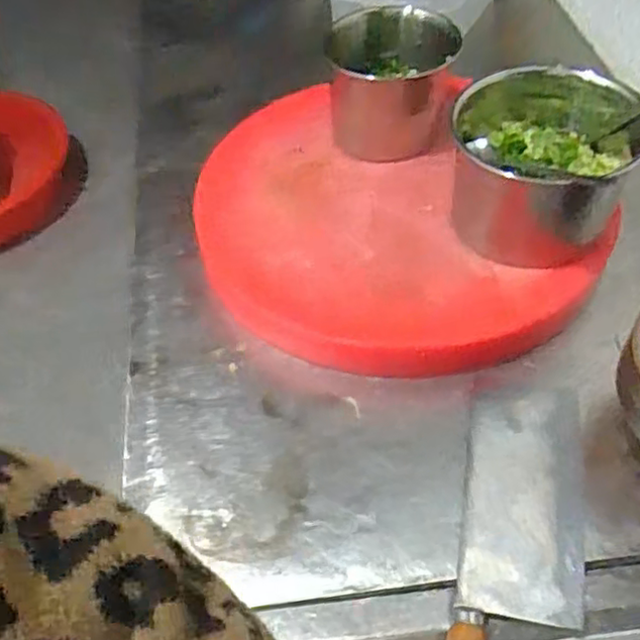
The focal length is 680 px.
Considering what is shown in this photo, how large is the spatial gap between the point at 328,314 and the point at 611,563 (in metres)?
0.294

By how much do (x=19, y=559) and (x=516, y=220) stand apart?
20.26 inches

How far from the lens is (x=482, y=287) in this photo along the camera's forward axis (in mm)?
597

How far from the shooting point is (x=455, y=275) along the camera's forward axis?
0.611 m

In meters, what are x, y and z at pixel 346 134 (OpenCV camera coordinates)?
(0.027, -0.186, 0.720)

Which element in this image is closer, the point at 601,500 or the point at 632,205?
the point at 601,500

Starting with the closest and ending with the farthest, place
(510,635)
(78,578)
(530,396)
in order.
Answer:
1. (78,578)
2. (510,635)
3. (530,396)

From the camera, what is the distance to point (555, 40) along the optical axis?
0.931m

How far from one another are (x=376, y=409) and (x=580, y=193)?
0.247 m

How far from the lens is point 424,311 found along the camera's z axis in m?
0.591

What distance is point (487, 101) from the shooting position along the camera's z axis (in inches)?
25.19

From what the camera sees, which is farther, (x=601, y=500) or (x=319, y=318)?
(x=319, y=318)

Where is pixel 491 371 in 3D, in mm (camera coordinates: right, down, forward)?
(148, 47, 591)

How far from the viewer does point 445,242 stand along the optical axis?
2.085 feet

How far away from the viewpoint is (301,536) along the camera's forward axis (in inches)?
19.44

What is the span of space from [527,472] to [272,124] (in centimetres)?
43.7

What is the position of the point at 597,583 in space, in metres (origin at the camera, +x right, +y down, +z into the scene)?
(0.198, 0.189, 0.472)

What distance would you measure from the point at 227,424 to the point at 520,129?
1.221ft

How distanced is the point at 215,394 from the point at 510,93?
374mm

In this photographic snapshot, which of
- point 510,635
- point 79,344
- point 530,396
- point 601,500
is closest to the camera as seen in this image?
point 510,635

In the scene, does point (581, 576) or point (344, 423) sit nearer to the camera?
point (581, 576)

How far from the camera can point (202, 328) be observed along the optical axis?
63.8 cm

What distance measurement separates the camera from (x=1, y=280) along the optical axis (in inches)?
68.13
